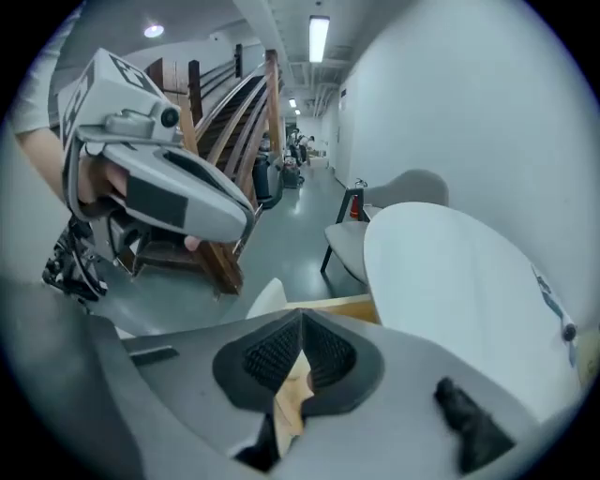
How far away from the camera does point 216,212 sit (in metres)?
0.068

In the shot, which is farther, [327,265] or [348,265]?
[327,265]

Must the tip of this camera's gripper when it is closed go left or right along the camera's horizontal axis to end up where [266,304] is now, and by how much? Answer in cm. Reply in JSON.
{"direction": "left", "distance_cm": 5.0}

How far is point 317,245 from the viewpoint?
4.505 ft

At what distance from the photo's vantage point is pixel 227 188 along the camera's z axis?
0.310ft

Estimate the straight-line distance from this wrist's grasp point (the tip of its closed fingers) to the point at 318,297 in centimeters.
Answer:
90.7

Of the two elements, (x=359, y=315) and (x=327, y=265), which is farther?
(x=327, y=265)

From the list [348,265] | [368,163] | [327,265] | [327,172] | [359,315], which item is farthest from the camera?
[327,172]

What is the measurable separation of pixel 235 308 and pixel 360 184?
1.687 m

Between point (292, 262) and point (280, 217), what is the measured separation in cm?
76.7

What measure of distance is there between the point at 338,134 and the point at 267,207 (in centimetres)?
222.3

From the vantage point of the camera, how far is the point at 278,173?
6.450 ft

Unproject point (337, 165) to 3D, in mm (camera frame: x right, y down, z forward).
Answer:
(734, -1661, 2921)

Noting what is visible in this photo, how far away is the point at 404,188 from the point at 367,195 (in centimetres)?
21.4

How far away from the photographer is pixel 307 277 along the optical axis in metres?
1.081

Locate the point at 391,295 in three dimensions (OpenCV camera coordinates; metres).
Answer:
(0.096, 0.062, 0.135)

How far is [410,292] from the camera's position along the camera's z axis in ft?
0.442

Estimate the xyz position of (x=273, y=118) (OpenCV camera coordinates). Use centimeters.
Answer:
(-48.4, -188.5, 178.2)

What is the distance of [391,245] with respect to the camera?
0.197 metres

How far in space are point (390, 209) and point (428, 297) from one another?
21.5 centimetres

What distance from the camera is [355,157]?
184.5cm

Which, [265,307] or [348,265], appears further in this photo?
[348,265]

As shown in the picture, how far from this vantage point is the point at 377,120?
1.090 metres

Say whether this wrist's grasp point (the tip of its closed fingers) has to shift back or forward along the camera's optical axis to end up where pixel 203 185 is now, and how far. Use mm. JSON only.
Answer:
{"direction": "back", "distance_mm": 37}

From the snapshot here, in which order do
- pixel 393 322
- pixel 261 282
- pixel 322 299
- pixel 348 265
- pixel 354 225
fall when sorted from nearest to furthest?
pixel 393 322, pixel 348 265, pixel 354 225, pixel 322 299, pixel 261 282

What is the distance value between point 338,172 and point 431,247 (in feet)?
10.172

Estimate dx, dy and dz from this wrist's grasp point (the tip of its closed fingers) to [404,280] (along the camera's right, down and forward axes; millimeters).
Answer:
(129, -3, 41)
